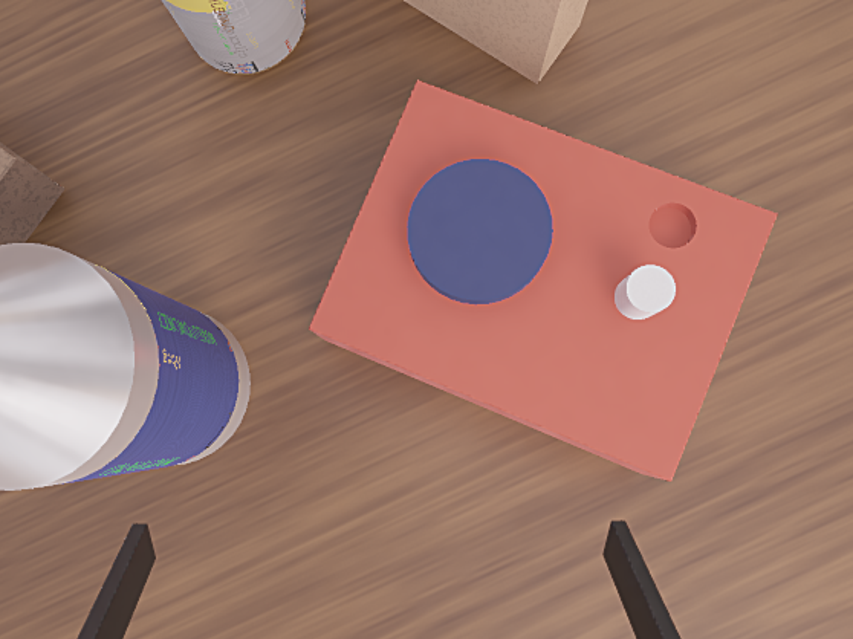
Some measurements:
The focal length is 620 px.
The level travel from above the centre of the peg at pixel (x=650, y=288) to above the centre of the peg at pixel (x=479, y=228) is 6 centimeters.
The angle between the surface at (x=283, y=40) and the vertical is 0 deg.
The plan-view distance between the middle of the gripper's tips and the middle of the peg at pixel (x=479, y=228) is 9 centimeters.
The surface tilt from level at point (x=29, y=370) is 55 deg.
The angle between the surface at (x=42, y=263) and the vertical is 35 deg.
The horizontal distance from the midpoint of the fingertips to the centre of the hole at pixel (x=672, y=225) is 13 centimeters.
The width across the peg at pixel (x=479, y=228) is 5 centimeters.
